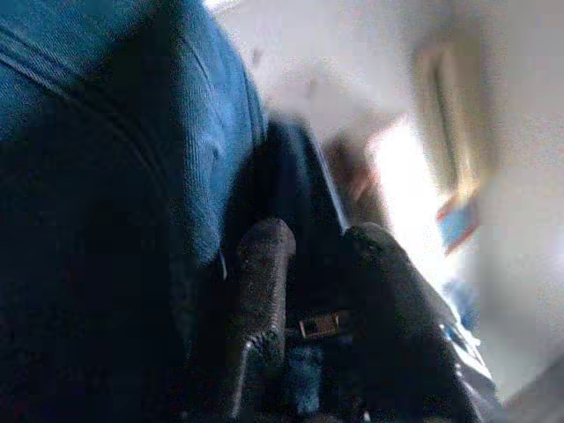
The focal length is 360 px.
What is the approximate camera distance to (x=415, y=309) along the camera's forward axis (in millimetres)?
62

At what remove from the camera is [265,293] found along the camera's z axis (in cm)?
6.6

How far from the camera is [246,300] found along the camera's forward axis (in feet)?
0.212

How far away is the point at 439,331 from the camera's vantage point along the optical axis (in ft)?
0.188

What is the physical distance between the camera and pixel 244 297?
0.066 m

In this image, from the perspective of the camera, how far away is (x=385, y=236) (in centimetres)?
8.8
